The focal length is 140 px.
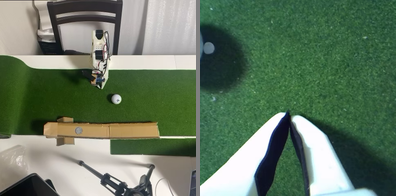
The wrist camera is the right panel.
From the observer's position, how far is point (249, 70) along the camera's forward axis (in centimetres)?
11.3

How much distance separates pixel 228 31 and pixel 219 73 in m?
0.033

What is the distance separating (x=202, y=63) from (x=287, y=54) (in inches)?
2.71

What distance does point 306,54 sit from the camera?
0.376 feet

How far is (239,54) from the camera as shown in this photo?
0.365ft

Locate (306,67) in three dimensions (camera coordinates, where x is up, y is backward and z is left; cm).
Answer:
(2.4, -11.6, -0.6)

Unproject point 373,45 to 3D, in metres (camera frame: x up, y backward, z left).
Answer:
(0.040, -0.118, -0.057)

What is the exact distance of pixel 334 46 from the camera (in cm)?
11.6

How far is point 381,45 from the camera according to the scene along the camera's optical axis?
11.8cm

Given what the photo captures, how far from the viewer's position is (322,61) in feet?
0.381

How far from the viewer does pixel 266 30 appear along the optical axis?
0.111 metres

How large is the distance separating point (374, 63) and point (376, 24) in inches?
1.10

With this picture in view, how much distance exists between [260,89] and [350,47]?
7.7 centimetres

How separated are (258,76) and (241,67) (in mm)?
16

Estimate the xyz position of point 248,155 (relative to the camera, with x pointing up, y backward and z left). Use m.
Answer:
(-0.028, -0.065, 0.024)

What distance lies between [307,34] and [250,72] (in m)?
0.053

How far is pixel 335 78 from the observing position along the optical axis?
0.118 m

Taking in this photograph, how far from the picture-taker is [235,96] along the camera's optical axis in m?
0.114
